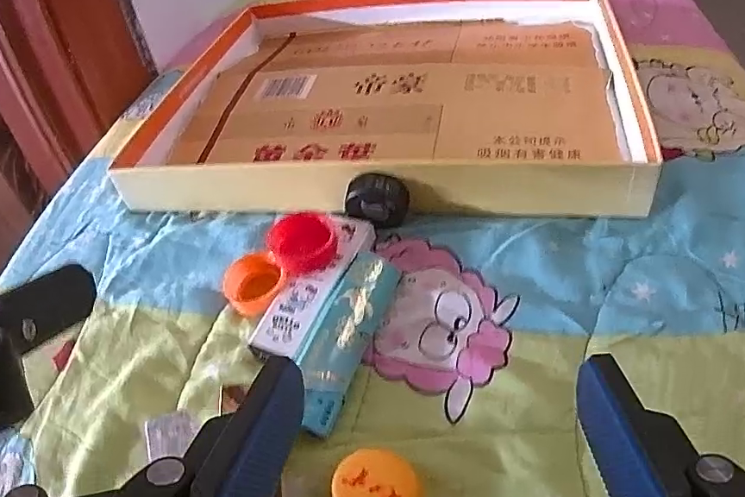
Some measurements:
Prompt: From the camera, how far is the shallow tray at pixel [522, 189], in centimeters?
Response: around 23.9 cm

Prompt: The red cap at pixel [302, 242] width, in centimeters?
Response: around 3.1 cm

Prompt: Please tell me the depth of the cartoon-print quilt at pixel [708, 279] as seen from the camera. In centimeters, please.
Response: around 21.4 cm

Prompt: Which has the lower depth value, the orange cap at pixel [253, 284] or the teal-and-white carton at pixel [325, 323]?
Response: the teal-and-white carton

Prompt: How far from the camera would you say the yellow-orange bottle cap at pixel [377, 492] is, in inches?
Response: around 6.1 in

